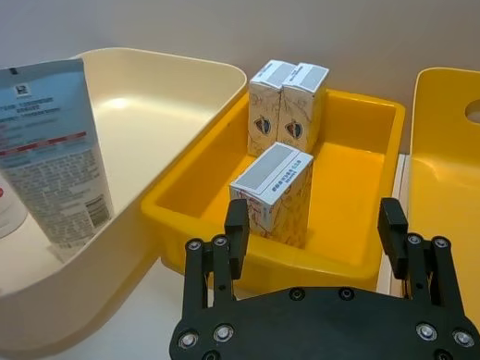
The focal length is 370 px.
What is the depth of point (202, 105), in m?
0.505
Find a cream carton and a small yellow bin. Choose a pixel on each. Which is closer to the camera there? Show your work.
Cream carton: at (275, 184), depth: about 24.6 cm
Small yellow bin: at (355, 154), depth: about 44.3 cm
Depths: 24.6 < 44.3
Closer to the camera: cream carton
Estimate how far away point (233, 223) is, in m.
0.155
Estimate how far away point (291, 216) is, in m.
0.271
